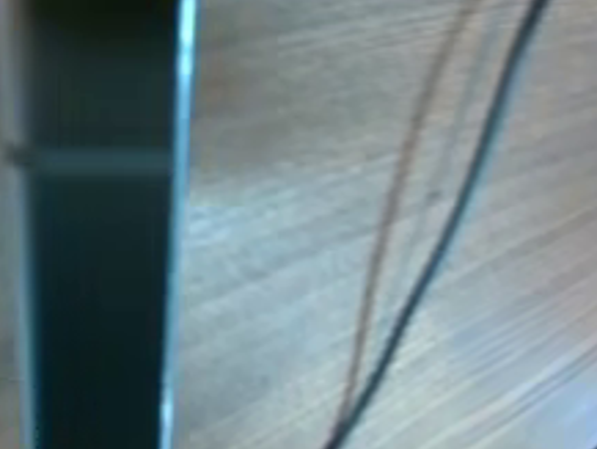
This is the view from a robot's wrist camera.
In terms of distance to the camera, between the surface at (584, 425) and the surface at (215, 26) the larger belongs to the surface at (584, 425).
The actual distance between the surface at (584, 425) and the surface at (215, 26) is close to 51.8 cm.
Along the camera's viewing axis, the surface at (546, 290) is 39.8 cm out.
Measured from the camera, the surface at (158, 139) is 4.7 cm away.
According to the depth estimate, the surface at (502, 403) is 44.2 cm from the camera.
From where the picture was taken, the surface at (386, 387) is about 32.2 cm away.
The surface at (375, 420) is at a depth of 33.2 cm.
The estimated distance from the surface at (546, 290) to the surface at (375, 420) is 10.7 cm.
